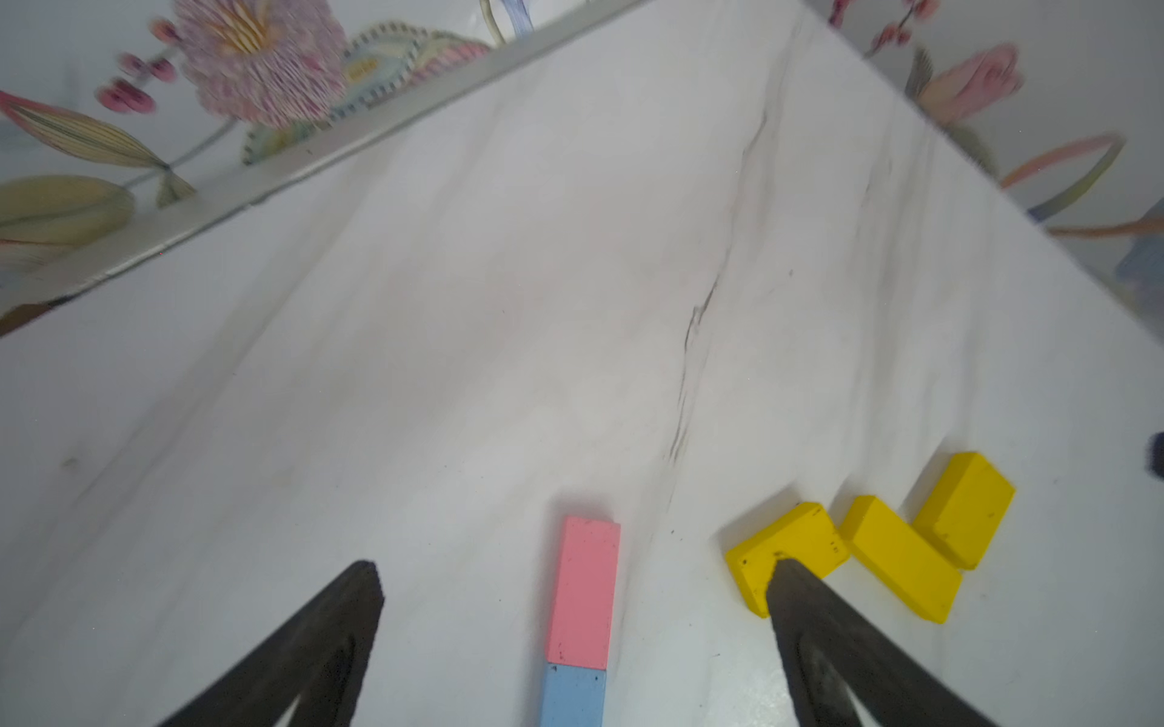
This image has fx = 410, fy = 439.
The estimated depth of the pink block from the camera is 19.7 cm.
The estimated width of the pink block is 2.9 cm.
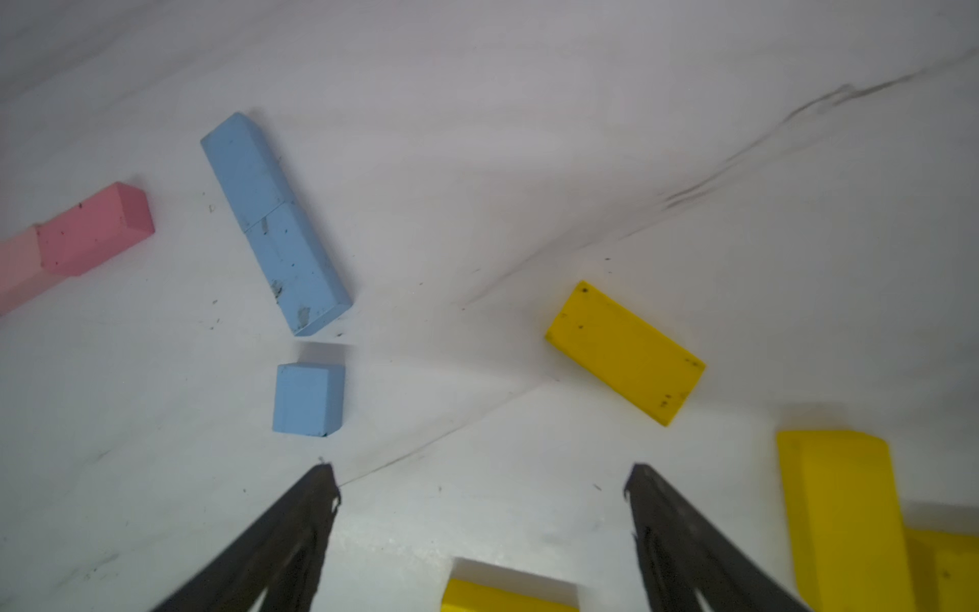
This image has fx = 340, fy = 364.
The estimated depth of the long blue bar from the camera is 17.8 cm.
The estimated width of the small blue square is 3.2 cm.
